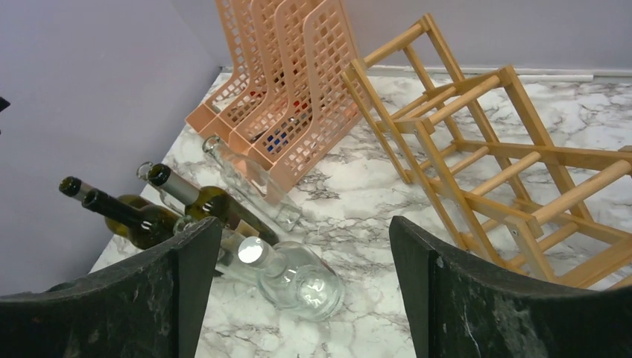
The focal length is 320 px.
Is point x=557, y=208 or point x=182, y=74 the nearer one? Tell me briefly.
Point x=557, y=208 is closest.
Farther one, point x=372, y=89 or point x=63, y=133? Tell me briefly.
Point x=63, y=133 is the farther one.
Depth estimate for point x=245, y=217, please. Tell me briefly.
Roughly 52.3 centimetres from the viewpoint.
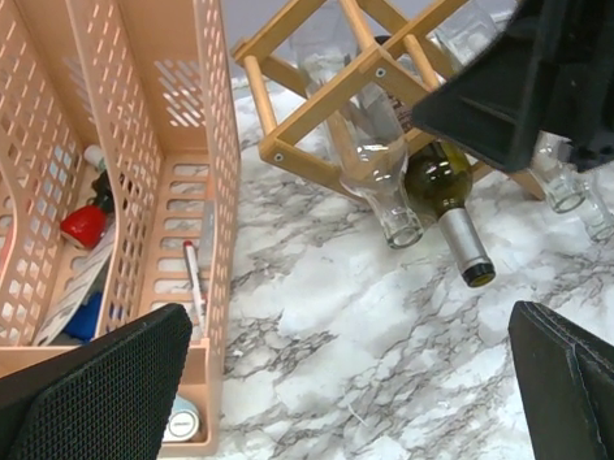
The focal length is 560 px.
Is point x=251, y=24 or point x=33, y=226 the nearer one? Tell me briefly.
Point x=33, y=226 is closest.
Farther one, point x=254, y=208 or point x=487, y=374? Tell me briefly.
Point x=254, y=208 is the farther one.
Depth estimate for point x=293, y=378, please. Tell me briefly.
Roughly 51.0 centimetres from the viewpoint.
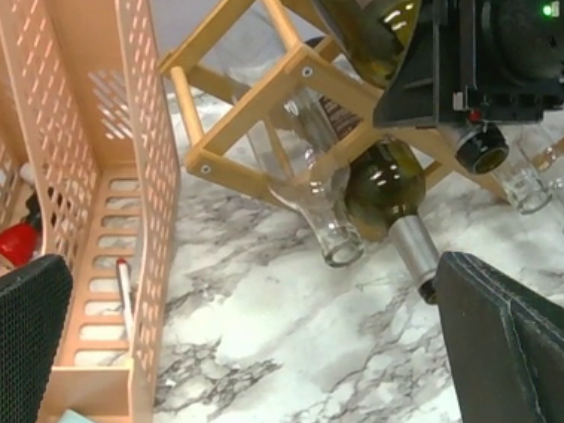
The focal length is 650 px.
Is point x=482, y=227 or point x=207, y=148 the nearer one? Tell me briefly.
Point x=207, y=148 is closest.
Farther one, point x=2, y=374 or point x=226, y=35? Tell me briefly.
Point x=226, y=35 is the farther one.
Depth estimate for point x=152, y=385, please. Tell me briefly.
Roughly 52.2 centimetres from the viewpoint.
